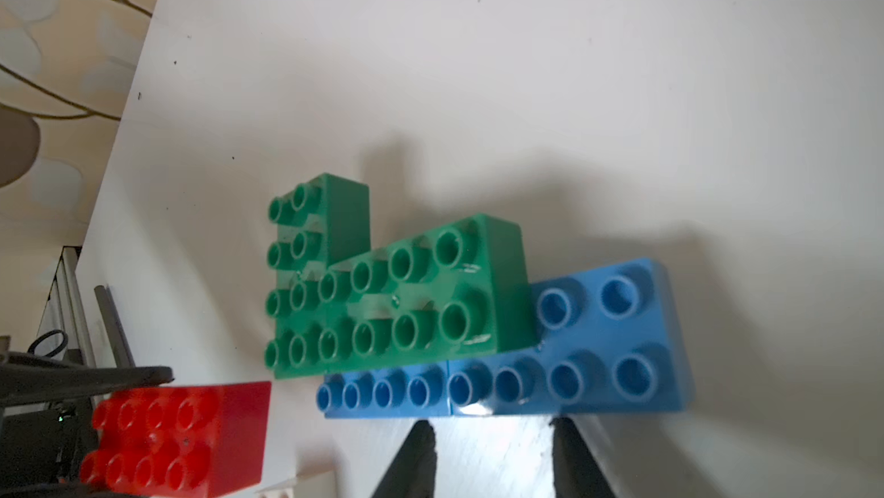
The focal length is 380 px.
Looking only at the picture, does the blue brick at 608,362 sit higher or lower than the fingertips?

Higher

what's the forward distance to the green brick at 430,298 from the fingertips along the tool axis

Around 16 millimeters

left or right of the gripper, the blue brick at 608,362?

Right

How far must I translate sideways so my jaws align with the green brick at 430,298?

Left by 13 millimeters

